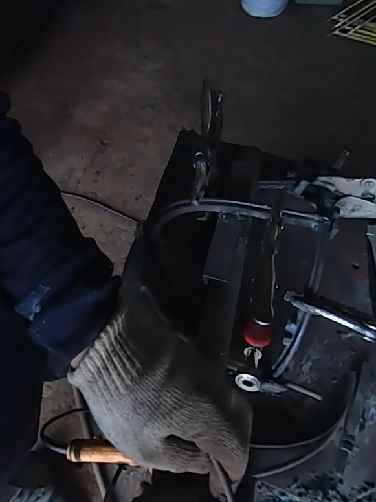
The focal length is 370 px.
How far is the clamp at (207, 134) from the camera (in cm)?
41.0
